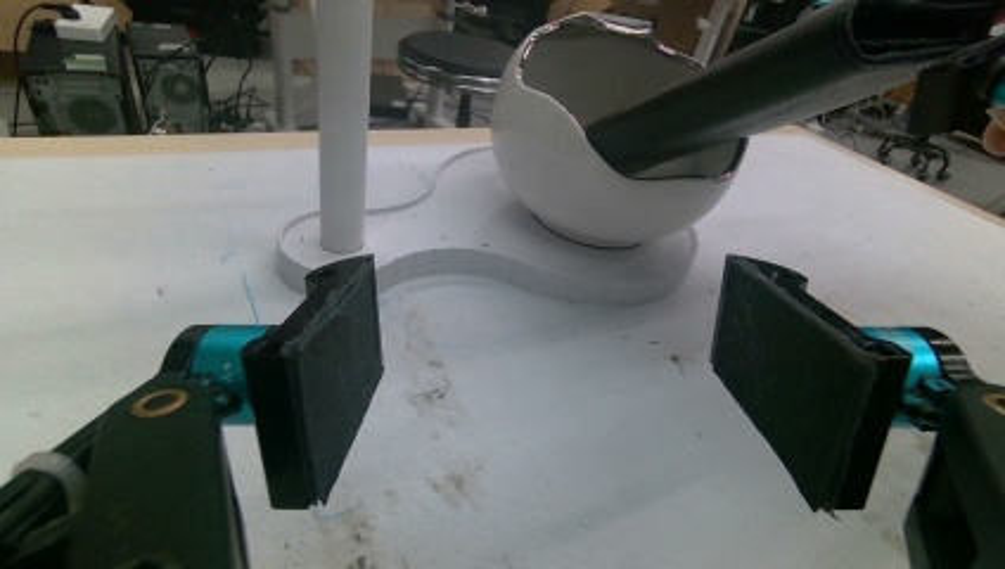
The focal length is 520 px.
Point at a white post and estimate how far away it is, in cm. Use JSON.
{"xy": [340, 209], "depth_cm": 23.2}
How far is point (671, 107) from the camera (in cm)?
20.7
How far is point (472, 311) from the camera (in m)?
0.248
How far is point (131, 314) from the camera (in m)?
0.207
